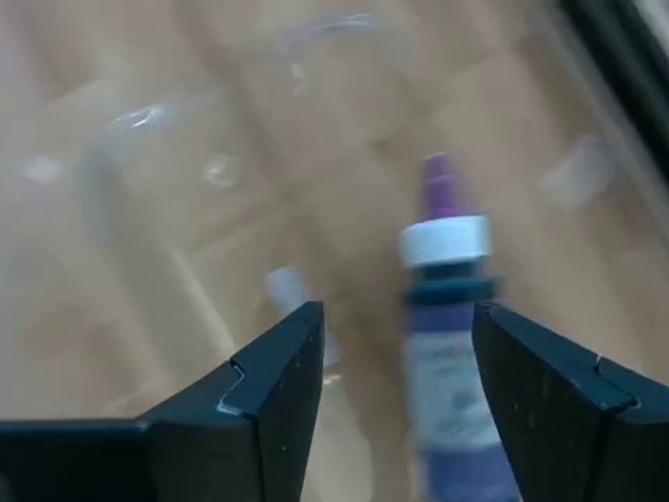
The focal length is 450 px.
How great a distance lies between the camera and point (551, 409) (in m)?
0.07

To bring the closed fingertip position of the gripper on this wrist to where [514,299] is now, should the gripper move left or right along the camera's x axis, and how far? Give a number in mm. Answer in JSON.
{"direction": "right", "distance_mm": 55}

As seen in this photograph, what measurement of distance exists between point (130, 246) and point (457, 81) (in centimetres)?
15.2

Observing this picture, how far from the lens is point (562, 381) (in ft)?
0.21

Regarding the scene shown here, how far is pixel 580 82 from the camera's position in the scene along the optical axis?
0.598 ft

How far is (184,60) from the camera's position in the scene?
0.20 meters

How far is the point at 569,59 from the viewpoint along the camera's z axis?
183 mm

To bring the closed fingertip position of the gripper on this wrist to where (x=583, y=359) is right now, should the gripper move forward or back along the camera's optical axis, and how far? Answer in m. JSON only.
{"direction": "back", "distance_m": 0.037}

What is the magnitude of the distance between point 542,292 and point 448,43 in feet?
0.36

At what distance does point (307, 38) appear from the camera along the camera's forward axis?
193 mm

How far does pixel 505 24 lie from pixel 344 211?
0.10m

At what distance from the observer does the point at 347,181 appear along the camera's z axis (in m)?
0.19

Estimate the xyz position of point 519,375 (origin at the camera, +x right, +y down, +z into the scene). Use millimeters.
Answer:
(33, 22, 80)

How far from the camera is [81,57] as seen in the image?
20.0cm

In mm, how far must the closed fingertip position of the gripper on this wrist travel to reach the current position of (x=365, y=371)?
79

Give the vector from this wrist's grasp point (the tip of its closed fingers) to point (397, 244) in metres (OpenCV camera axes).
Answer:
(0.008, -0.021, 0.076)

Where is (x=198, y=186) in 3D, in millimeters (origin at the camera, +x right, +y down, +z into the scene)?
(-56, -27, 192)

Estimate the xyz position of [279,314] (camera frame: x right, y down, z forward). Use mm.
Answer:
(-22, 26, 186)

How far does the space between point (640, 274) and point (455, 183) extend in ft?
0.28

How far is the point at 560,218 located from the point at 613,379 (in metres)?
0.13

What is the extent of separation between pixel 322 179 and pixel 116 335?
0.10 m

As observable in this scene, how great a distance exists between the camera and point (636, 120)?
17.7cm
